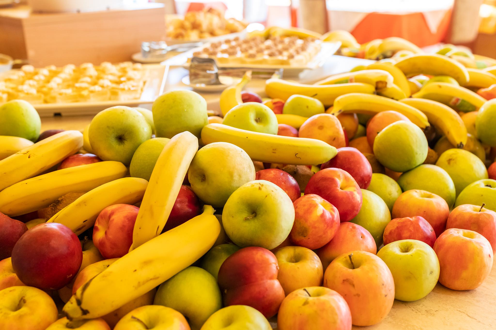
The green apple seen at (258, 215) has a width of 3 inches.
At full length, the banana seen at (144, 267) measures close to 7 inches.
Of the banana seen at (144, 267) and the peach seen at (346, 243), the one sitting further away is the peach.
